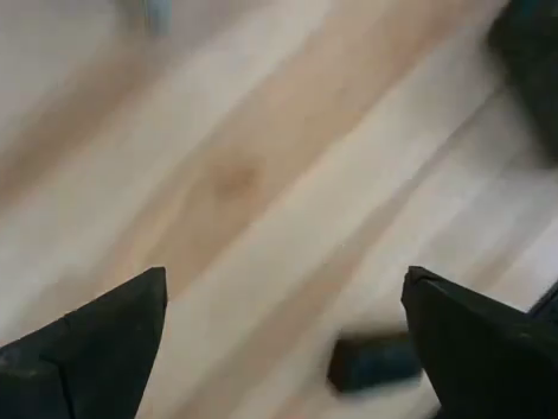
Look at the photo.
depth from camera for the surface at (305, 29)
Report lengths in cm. 14.2 cm.
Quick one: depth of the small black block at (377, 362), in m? 0.211 m.
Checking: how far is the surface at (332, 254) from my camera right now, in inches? 7.4 in.
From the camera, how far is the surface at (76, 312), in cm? 7.2 cm.
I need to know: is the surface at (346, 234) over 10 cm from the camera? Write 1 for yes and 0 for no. 1
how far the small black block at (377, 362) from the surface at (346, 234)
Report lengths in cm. 7.8 cm.
